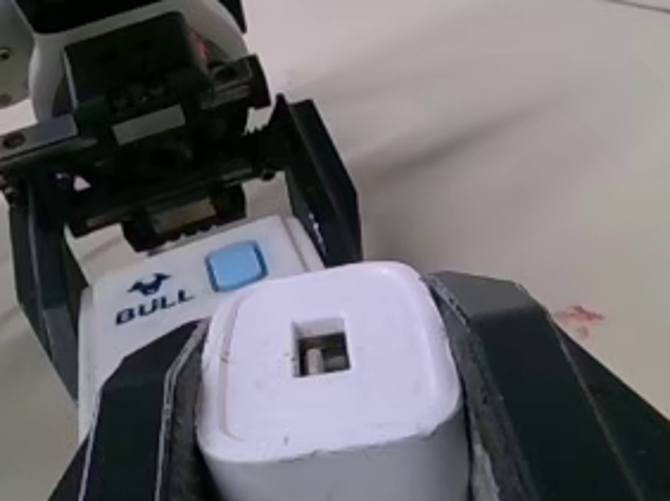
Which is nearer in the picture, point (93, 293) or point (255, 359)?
point (255, 359)

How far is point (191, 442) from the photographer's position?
0.246ft

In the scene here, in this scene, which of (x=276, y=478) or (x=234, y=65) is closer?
(x=276, y=478)

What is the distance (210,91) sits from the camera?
240 mm

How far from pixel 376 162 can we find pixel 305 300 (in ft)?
0.818

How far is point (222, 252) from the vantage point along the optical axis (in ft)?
0.711

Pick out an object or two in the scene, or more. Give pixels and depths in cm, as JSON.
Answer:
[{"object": "white charger", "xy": [348, 457], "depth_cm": 7.2}]

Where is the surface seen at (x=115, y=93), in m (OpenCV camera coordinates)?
(-0.057, -0.041, 0.240)

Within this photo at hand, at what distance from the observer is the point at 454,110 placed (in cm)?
35.7

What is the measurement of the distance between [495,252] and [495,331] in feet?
0.606

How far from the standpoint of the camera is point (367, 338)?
0.084 metres

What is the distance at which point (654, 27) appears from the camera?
14.55 inches

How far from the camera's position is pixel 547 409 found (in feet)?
0.226

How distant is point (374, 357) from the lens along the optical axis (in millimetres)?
81

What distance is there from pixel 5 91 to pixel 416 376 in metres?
0.261

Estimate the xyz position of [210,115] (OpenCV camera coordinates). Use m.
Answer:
(-0.033, -0.035, 0.246)

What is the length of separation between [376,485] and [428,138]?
0.905 ft
